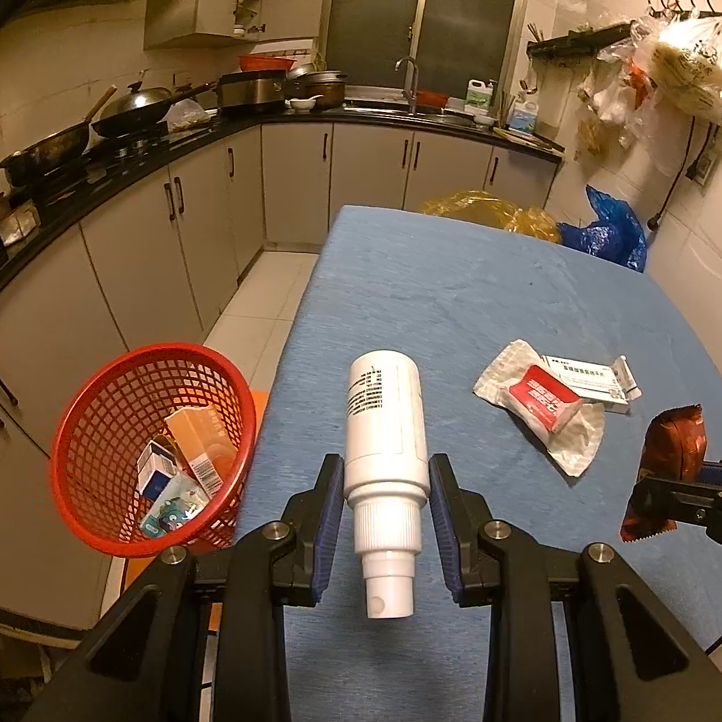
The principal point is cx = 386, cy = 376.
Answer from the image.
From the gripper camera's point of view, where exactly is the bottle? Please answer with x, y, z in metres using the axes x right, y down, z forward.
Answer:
(0.000, 0.018, 0.115)
